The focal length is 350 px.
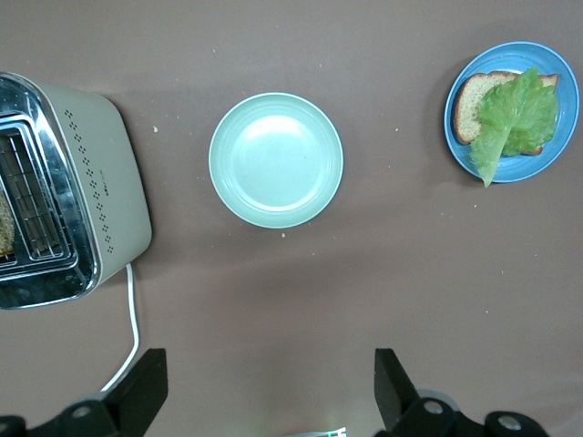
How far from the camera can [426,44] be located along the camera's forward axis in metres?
0.510

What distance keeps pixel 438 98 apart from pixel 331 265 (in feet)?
1.005

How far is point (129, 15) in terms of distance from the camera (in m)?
0.493

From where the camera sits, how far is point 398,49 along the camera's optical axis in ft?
1.677

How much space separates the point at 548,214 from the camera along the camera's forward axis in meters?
0.571

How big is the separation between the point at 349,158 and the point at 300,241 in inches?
6.01

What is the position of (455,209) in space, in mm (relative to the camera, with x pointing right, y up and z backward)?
(259, 20, -567)

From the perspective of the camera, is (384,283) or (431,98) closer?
(431,98)

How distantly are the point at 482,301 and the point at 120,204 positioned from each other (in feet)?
1.938

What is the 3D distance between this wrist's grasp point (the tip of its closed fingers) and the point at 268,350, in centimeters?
48.4

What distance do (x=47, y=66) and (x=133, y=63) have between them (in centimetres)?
12.3

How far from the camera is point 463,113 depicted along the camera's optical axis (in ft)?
1.682

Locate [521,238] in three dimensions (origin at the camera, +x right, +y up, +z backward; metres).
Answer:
(0.376, -0.026, -0.579)

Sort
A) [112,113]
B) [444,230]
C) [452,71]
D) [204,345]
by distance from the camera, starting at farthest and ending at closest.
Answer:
1. [204,345]
2. [444,230]
3. [452,71]
4. [112,113]

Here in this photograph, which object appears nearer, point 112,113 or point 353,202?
point 112,113

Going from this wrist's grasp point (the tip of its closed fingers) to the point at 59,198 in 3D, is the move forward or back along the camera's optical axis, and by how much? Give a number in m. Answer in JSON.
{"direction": "forward", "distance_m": 0.204}

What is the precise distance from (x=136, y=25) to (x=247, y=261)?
0.383m

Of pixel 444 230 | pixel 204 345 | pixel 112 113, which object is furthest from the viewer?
pixel 204 345

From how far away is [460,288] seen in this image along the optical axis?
0.597m

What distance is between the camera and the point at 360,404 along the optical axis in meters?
0.647

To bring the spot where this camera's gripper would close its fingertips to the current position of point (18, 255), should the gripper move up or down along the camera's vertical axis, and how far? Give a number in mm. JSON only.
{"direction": "up", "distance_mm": 26}

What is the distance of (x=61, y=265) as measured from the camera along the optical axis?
38.6 centimetres

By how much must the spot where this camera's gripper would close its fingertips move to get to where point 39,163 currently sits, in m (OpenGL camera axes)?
(-0.252, 0.123, -0.196)

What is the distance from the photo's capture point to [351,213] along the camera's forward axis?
565mm

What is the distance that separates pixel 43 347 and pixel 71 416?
64.9cm

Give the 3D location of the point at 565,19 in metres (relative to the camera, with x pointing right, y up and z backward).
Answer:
(0.390, 0.293, -0.507)

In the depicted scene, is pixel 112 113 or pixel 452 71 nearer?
pixel 112 113
